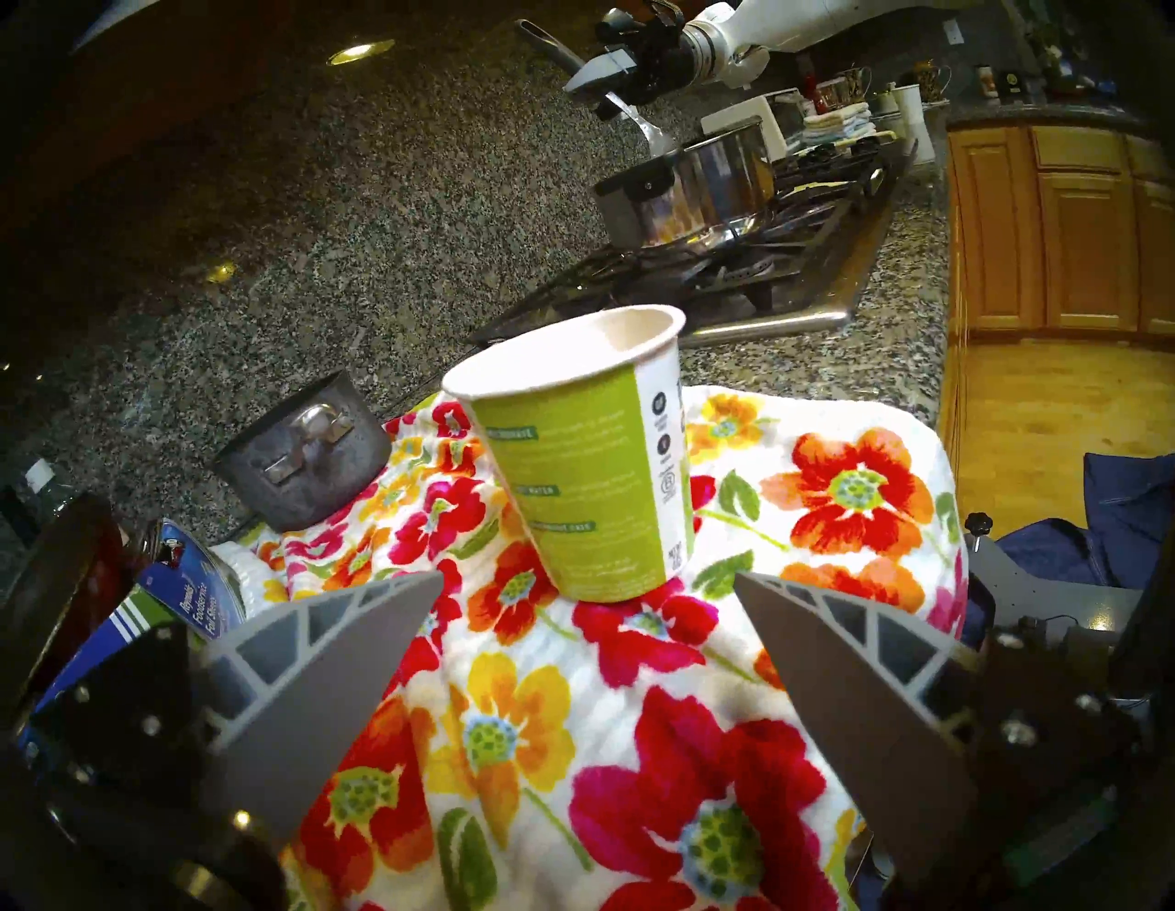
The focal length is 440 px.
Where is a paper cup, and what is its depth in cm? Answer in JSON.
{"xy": [573, 403], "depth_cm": 12.5}
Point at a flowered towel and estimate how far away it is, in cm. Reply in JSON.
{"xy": [556, 751], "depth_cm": 13.7}
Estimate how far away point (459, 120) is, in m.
0.658
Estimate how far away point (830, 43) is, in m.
1.493
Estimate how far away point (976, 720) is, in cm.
4.8
